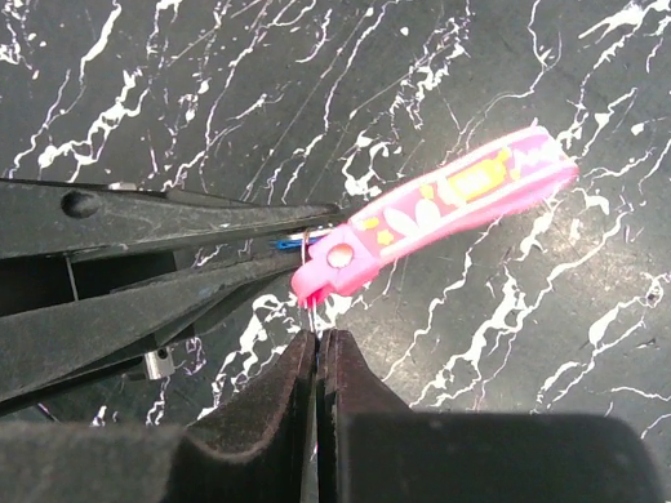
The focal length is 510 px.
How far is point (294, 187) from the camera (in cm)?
35.6
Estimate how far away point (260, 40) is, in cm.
34.9
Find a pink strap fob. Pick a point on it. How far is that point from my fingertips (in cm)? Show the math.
Where the fingertips would meet: pixel (320, 338), depth ~ 14.9 cm
Pink strap fob: pixel (480, 201), depth ~ 13.5 cm
Forward = object depth - fingertip depth = 13.5 - 14.9 = -1.4 cm
Right of the fingertips ~ 4.3 cm
Down from the fingertips ~ -3.8 cm
Distance = sqrt(forward**2 + right**2 + down**2) = sqrt((-1.4)**2 + 4.3**2 + (-3.8)**2) = 5.9 cm
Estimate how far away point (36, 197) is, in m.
0.136
